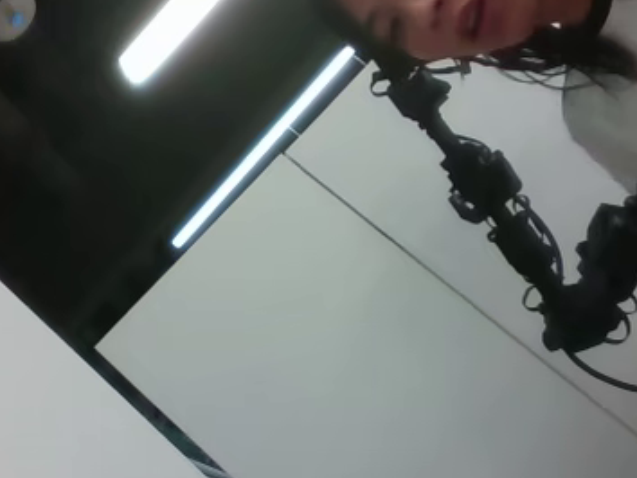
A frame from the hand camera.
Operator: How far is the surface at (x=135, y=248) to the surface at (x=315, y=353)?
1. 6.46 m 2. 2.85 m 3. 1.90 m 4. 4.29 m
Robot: 4.
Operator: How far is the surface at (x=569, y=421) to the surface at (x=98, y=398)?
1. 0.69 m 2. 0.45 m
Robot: 1.
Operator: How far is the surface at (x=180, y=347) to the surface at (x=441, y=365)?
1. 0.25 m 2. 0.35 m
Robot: 2.
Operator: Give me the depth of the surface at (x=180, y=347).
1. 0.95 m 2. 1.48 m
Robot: 2.
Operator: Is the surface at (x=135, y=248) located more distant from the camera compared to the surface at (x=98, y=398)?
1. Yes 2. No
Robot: 1.
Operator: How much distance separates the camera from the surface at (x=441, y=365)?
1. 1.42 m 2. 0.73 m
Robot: 1.
